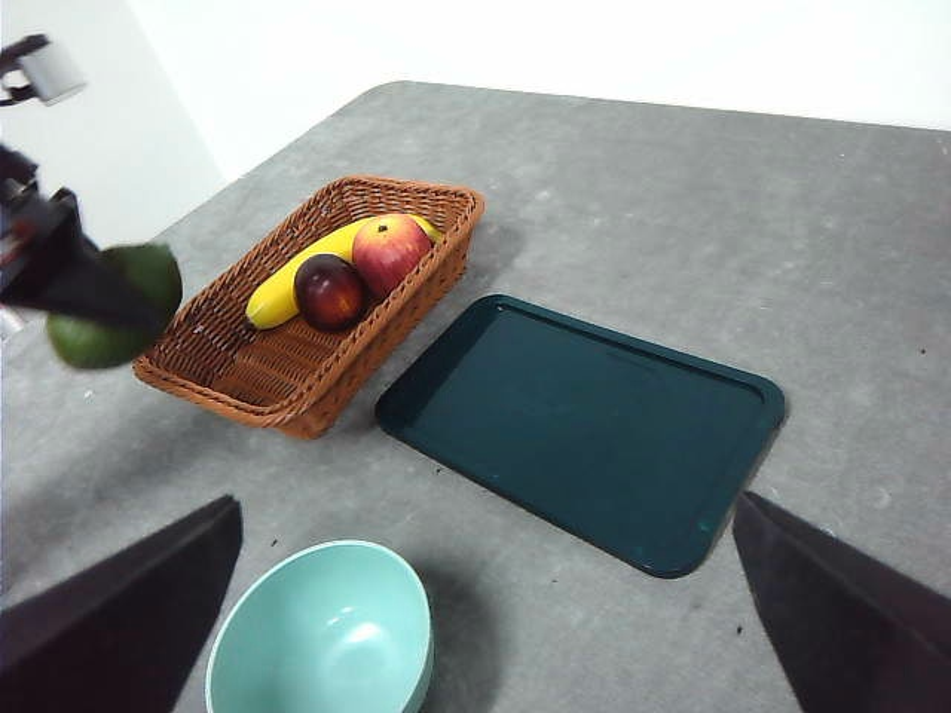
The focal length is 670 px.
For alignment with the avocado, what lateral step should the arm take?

Left 23.5cm

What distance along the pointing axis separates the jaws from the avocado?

27.6cm

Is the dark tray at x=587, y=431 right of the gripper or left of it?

Right

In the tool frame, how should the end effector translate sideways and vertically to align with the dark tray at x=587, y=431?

Right 7.1cm; down 15.0cm

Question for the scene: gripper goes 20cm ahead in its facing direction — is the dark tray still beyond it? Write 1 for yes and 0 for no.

1

